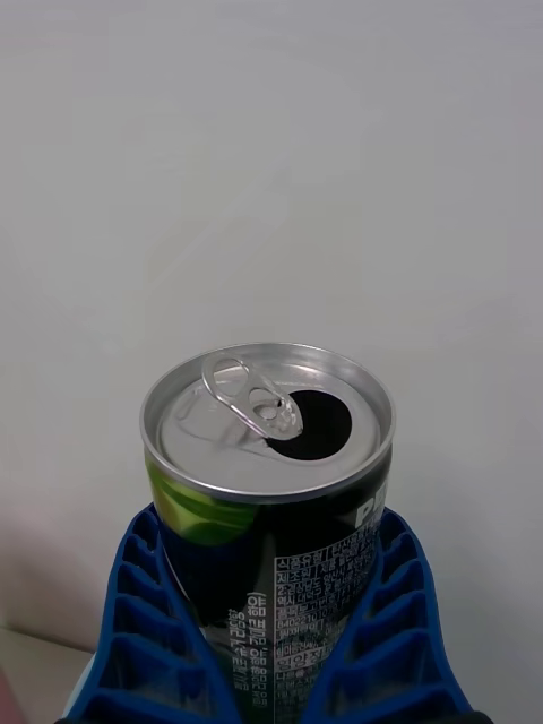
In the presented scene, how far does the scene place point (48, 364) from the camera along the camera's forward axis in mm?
324

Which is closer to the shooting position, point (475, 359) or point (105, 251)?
point (475, 359)

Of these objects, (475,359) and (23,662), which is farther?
(23,662)

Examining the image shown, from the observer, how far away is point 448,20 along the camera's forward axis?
0.647 feet

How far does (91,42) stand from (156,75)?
41 mm

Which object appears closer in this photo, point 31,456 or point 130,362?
point 130,362

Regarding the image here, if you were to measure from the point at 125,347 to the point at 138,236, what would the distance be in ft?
0.247

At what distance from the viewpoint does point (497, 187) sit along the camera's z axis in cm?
21.6

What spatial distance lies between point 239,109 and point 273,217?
58mm

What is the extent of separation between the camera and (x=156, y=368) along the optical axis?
301mm

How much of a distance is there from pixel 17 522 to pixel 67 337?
0.216m

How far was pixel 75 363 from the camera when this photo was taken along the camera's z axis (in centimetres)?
31.7

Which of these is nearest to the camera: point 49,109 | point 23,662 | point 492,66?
point 492,66

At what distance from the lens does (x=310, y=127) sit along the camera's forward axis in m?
0.227

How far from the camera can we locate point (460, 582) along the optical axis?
1.017ft

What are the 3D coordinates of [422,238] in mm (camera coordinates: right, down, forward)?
(82, -67, 233)

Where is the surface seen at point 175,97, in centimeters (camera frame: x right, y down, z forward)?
(-4.9, -14.5, 23.8)

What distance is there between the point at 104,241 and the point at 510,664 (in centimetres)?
41.7

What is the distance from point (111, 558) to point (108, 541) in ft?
0.068

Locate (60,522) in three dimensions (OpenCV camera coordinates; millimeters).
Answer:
(-184, 140, 394)

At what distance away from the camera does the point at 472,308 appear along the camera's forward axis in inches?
9.43

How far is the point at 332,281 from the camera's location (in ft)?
0.823

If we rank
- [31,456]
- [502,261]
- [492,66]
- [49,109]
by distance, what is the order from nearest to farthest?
[492,66] → [502,261] → [49,109] → [31,456]
